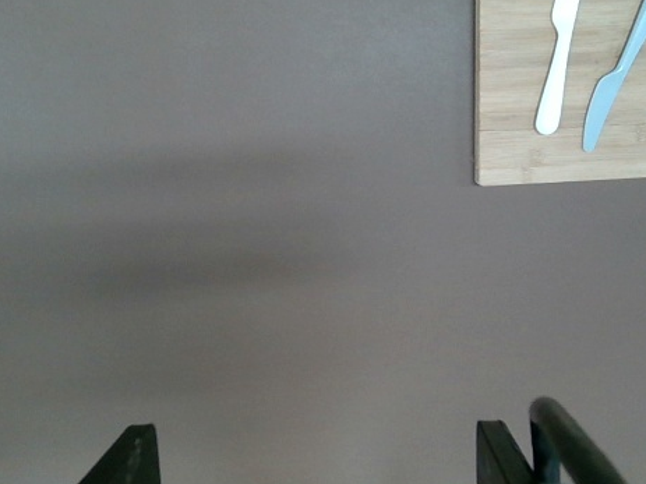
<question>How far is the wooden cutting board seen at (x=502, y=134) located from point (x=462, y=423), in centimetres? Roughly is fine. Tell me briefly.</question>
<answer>Straight-line distance, the wooden cutting board seen at (x=502, y=134) to point (x=462, y=423): 33 centimetres.</answer>
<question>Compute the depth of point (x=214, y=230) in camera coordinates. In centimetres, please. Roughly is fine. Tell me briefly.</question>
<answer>The distance between the lens and point (x=214, y=230) is 56 centimetres.</answer>
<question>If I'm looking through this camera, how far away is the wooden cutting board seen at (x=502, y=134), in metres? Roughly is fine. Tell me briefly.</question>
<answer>The distance between the lens and the wooden cutting board seen at (x=502, y=134) is 0.52 metres.</answer>
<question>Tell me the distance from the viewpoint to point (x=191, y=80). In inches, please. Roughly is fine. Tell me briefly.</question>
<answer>In camera coordinates, point (x=191, y=80) has a depth of 20 inches.</answer>
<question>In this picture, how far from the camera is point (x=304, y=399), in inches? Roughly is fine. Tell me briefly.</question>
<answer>Relative to the camera, point (x=304, y=399) sits at a depth of 24 inches.</answer>
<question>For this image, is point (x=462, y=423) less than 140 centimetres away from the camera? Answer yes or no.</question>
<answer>yes</answer>
